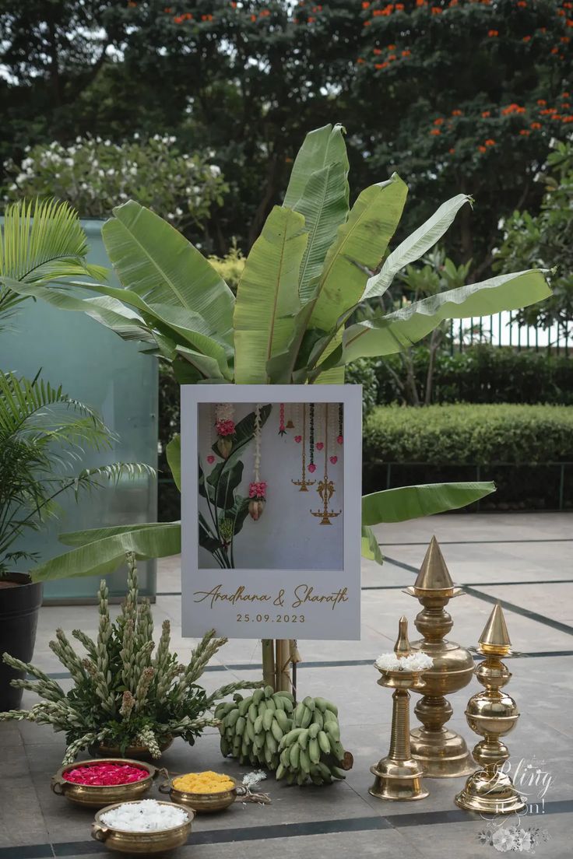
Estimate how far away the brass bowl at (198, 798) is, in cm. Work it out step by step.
Opposite edges: (159, 790), (237, 790)
Actual size ≈ 24.7 cm
Apparent size = 237 − 159 = 78 px
Focal length ≈ 1070 px
Distance = focal length × actual size ÷ apparent size = 1070 × 24.7 ÷ 78 = 338.8 cm
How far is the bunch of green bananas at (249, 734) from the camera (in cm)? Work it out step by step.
Opposite edges: (268, 686), (268, 771)
Actual size ≈ 30.5 cm
Apparent size = 771 − 686 = 85 px
Distance = focal length × actual size ÷ apparent size = 1070 × 30.5 ÷ 85 = 383.9 cm
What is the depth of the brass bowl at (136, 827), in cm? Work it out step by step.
Opposite edges: (91, 827), (191, 827)
Actual size ≈ 28.4 cm
Apparent size = 191 − 91 = 100 px
Distance = focal length × actual size ÷ apparent size = 1070 × 28.4 ÷ 100 = 303.9 cm
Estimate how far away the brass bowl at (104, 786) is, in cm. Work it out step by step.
Opposite edges: (51, 786), (155, 775)
Actual size ≈ 33.1 cm
Apparent size = √((155 − 51)² + (786 − 775)²) = 105 px
Distance = focal length × actual size ÷ apparent size = 1070 × 33.1 ÷ 105 = 337.3 cm
